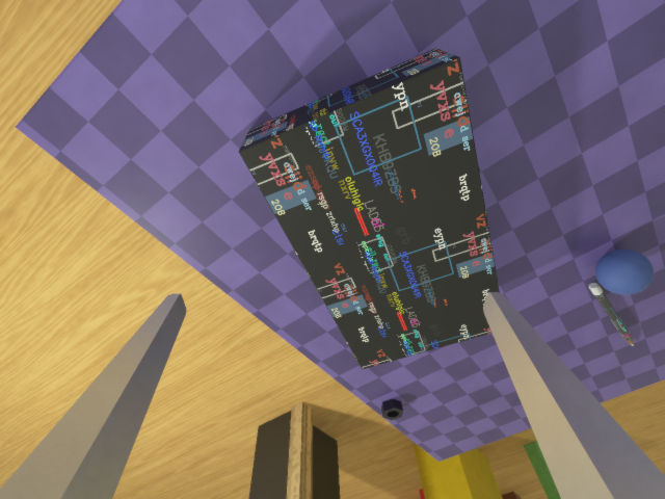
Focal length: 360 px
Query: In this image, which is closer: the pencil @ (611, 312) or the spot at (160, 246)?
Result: The pencil @ (611, 312).
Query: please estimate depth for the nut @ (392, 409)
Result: ~46.7 cm.
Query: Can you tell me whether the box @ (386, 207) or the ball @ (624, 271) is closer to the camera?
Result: The box.
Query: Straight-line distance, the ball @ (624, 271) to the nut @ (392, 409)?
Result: ~30.0 cm.
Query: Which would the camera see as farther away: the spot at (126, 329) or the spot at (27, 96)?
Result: The spot at (126, 329).
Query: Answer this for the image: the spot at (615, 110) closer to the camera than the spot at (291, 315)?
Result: Yes.
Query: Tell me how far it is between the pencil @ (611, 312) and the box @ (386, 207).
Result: ~31.0 cm.
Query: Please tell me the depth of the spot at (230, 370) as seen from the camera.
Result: ~152.1 cm.
